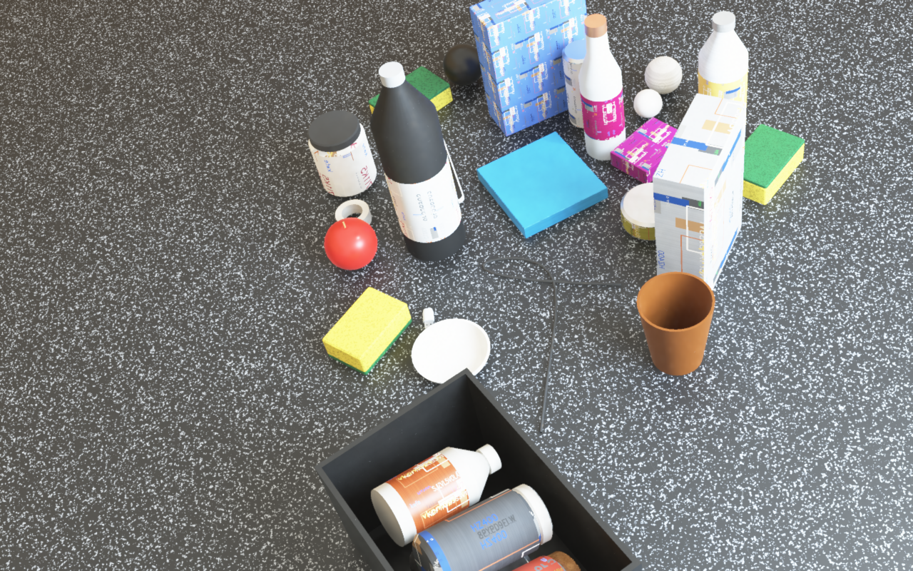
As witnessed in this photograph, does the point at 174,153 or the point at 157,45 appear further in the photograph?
the point at 157,45

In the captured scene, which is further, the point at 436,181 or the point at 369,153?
the point at 369,153

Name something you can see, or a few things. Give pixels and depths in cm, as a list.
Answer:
- sponge [367,330]: 147.3 cm

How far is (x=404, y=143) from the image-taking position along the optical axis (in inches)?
55.64

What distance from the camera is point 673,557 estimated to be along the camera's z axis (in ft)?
4.067

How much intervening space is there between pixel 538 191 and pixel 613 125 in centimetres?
14.3

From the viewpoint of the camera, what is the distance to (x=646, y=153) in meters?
1.613

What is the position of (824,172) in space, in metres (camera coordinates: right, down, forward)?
(0.517, -0.159, 1.570)

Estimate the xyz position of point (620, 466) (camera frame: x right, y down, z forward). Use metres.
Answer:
(0.194, 0.215, 1.324)

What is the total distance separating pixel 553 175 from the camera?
5.327 ft

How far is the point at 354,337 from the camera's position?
147.0 centimetres

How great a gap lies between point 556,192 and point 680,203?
1.012ft

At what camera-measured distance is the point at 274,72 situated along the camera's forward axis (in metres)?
1.928

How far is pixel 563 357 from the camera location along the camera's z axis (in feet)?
4.721

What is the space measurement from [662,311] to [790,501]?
10.98 inches

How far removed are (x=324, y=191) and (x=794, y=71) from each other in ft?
2.442

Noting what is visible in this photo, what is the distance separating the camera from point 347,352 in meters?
1.457

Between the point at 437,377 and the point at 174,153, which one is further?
the point at 174,153
